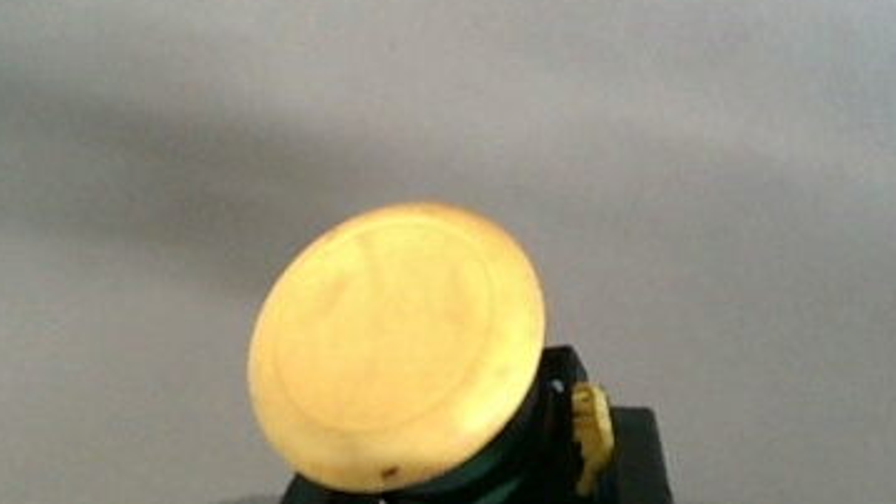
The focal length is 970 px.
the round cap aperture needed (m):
0.037
